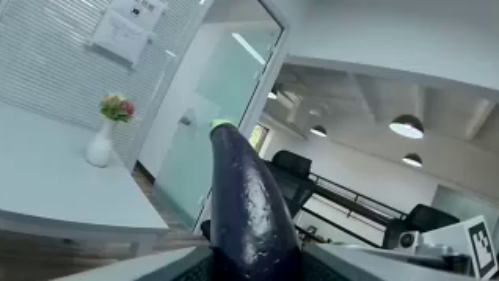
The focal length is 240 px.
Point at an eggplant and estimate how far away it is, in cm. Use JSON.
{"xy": [250, 226], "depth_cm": 11.2}
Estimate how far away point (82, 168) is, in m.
0.77
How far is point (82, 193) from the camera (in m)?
0.61
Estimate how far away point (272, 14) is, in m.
2.27
